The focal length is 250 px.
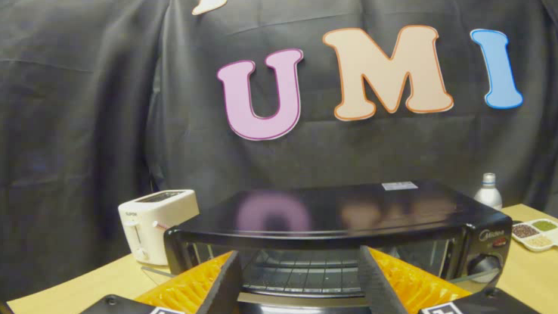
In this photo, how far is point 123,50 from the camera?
78.4 cm

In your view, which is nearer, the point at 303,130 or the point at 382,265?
the point at 382,265

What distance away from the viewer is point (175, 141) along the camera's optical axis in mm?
892

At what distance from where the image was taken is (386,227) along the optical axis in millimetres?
195

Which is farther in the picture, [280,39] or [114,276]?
[280,39]

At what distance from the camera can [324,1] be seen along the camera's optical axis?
2.242 ft

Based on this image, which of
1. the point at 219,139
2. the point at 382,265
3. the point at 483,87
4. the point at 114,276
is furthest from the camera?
the point at 219,139

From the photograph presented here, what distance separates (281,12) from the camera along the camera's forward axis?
74.1 cm

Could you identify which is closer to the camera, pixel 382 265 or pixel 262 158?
pixel 382 265

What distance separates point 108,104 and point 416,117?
105.1 centimetres

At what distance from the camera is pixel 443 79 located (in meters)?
0.579

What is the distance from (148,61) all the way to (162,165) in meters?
0.521

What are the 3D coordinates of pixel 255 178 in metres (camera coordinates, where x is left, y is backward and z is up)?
(0.077, -0.812, -0.080)

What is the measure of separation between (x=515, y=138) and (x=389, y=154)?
1.493 feet

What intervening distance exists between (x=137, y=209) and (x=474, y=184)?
0.907m

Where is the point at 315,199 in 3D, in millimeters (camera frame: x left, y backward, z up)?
(-48, -322, -65)

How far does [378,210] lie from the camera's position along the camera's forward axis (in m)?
0.243

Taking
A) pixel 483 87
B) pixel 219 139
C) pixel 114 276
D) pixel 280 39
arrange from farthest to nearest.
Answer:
pixel 219 139, pixel 280 39, pixel 483 87, pixel 114 276

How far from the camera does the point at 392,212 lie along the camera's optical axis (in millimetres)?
230

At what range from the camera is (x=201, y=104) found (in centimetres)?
85.6

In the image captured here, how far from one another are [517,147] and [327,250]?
794mm

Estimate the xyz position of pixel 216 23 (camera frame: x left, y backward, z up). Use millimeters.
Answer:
(267, -840, 614)

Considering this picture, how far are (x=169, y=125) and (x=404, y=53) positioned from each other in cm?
86.5
